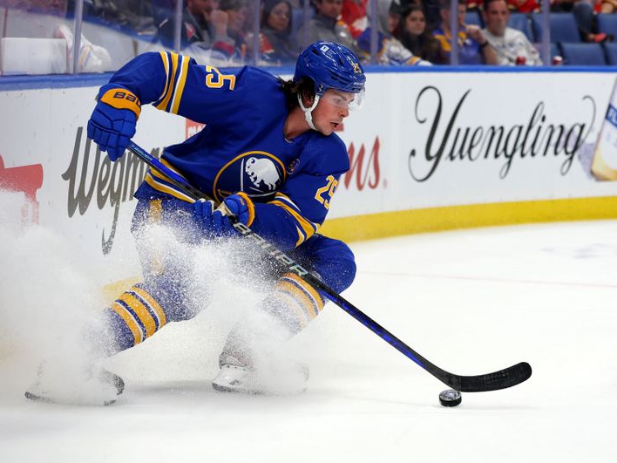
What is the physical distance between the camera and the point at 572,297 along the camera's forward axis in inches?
356

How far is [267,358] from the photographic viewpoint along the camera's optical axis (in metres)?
5.67

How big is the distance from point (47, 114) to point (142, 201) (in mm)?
1325

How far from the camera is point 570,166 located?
13.5m

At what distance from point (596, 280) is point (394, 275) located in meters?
0.90

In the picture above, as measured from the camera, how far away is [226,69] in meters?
10.1

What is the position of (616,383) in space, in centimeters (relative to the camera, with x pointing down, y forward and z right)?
(43, 624, 87)

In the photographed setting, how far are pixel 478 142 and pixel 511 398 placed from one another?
7066mm

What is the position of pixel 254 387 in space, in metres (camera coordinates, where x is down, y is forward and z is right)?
(0.40, 5.64, -0.14)

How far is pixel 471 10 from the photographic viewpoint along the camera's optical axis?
13146 millimetres

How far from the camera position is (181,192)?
5678 mm

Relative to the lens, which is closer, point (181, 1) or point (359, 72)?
point (359, 72)

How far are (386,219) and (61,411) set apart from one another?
712 centimetres

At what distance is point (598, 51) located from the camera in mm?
13909

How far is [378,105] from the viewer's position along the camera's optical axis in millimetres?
11815

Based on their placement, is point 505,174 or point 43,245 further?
point 505,174

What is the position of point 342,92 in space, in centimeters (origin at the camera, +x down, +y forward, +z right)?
(-35, 561, 9)

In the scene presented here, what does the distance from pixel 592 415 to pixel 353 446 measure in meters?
0.95

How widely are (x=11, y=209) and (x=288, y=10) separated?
5.21 m

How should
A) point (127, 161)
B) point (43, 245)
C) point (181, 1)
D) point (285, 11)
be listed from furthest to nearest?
point (285, 11) > point (181, 1) > point (127, 161) > point (43, 245)

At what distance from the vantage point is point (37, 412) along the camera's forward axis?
5.08 m

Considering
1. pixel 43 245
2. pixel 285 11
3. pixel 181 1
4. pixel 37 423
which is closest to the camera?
pixel 37 423

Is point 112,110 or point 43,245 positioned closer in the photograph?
point 112,110
